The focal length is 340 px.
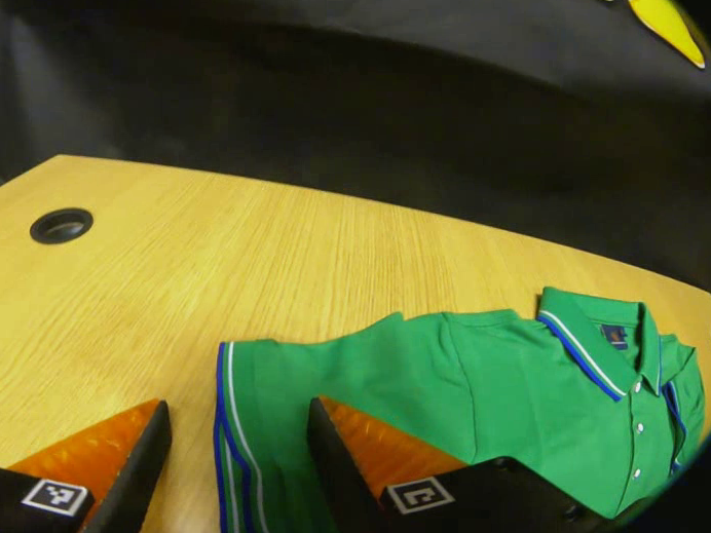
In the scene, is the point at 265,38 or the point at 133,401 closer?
the point at 133,401

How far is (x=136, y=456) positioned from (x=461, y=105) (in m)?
0.424

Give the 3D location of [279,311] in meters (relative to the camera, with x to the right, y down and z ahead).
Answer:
(-0.047, 0.033, 0.206)

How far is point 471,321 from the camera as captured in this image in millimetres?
232

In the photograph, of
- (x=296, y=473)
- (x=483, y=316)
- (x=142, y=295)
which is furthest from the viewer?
(x=483, y=316)

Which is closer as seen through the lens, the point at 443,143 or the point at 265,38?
the point at 265,38

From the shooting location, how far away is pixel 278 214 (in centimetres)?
29.1

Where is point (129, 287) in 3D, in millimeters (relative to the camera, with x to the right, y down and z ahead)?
(-148, 19, 182)

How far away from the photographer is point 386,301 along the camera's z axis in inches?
9.44

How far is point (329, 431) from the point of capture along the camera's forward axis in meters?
0.119

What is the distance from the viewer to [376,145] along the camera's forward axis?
365mm

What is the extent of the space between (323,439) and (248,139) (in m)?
0.370

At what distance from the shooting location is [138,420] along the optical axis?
0.098 m

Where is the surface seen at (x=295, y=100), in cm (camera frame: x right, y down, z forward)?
(-5.6, -21.3, 32.5)

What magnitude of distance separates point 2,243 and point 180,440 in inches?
9.82

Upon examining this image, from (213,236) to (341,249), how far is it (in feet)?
0.350

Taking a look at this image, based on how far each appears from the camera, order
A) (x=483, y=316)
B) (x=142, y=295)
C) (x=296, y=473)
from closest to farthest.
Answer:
1. (x=296, y=473)
2. (x=142, y=295)
3. (x=483, y=316)

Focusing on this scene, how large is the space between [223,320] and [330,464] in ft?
0.395

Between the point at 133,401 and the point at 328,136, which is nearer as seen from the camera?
the point at 133,401

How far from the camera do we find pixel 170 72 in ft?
0.941

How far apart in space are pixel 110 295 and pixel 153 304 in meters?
0.033

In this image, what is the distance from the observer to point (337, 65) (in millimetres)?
299

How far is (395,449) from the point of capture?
0.351ft
